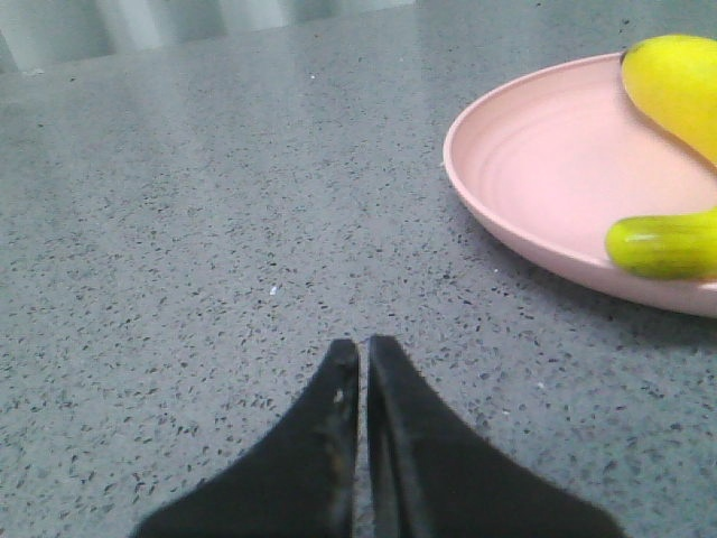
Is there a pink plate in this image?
yes

